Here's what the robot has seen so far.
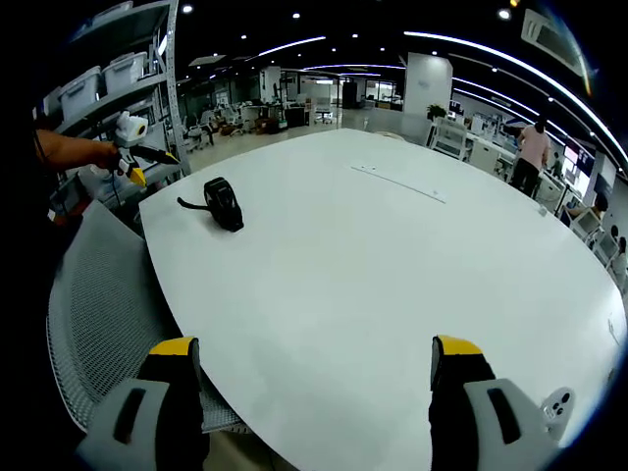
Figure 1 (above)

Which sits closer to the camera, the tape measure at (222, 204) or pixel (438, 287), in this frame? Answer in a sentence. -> Pixel (438, 287) is nearer the lens.
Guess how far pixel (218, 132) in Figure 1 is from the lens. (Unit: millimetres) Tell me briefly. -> Somewhere near 4396 mm.
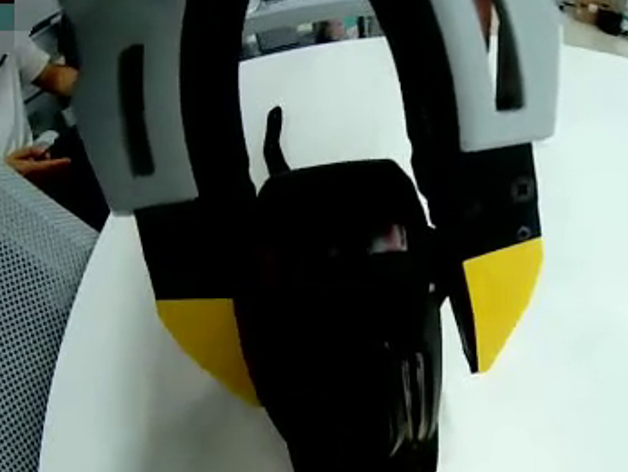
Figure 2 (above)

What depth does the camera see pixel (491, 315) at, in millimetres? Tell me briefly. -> Around 86 mm.
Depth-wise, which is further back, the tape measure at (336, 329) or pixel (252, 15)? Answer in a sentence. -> Pixel (252, 15) is deeper.
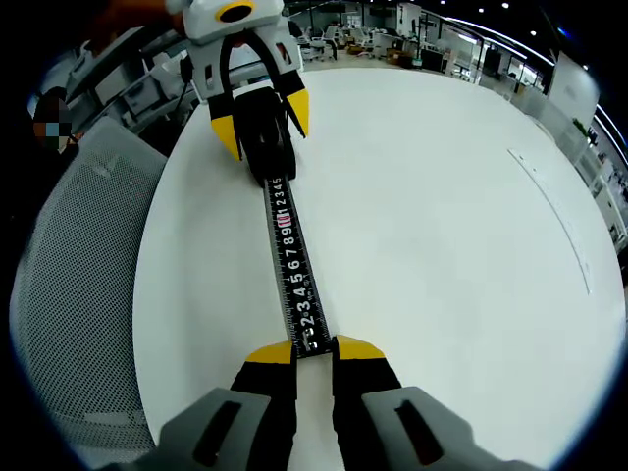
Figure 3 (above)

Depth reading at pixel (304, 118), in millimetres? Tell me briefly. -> Approximately 170 mm.
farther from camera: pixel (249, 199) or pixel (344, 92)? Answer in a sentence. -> Pixel (344, 92) is further away.
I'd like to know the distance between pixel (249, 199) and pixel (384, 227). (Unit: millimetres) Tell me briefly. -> 127 mm
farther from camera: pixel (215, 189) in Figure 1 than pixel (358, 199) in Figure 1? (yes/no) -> No.
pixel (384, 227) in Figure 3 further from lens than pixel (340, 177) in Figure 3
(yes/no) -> No.
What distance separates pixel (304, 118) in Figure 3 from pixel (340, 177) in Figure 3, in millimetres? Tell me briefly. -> Best guess: 69 mm.
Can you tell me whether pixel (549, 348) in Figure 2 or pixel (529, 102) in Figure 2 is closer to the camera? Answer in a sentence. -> Pretty sure it's pixel (529, 102) in Figure 2.
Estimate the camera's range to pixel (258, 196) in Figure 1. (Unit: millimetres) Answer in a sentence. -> That's 463 mm.
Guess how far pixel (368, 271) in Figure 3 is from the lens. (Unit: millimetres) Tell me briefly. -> Estimated at 147 mm.
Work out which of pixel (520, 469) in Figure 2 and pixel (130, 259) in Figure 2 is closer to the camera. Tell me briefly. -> Looks like pixel (520, 469) in Figure 2.
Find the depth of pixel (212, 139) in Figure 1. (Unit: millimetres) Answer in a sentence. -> It's 3785 mm away.
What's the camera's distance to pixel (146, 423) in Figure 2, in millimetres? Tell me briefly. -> Depth: 144 mm.
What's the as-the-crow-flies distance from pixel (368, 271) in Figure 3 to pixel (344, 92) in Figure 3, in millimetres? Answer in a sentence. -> I get 348 mm.
